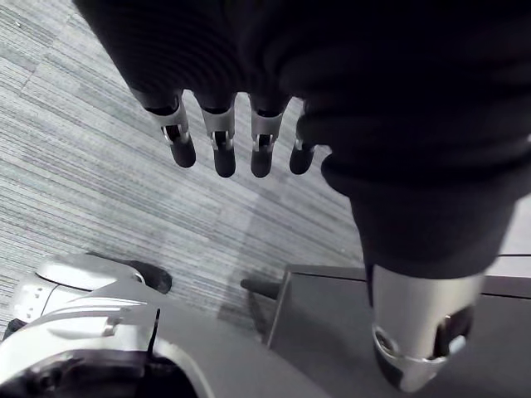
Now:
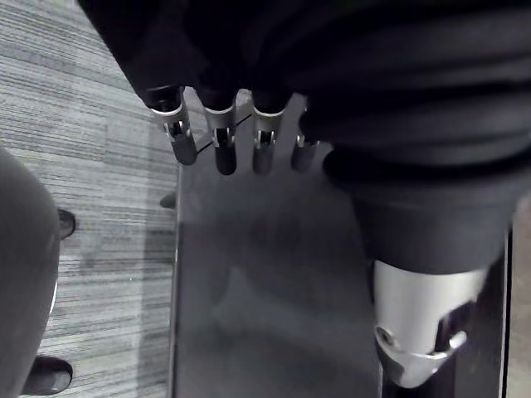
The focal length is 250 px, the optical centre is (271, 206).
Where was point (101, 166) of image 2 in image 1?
[206, 241]
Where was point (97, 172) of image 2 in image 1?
[201, 245]
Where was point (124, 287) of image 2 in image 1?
hidden
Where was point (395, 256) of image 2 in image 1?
on the gripper
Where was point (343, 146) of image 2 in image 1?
on the gripper
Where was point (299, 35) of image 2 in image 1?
on the gripper
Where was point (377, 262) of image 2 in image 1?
on the gripper
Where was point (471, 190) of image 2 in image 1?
on the gripper
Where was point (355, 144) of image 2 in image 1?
on the gripper
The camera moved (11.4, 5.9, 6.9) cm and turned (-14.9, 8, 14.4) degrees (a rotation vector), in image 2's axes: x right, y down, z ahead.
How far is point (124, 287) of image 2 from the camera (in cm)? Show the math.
In image 1: hidden, so can't triangulate
Depth by eye ≈ 53.1 cm
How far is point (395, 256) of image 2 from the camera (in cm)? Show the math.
In image 1: it moves with the camera, so can't triangulate
Depth by eye ≈ 6.7 cm
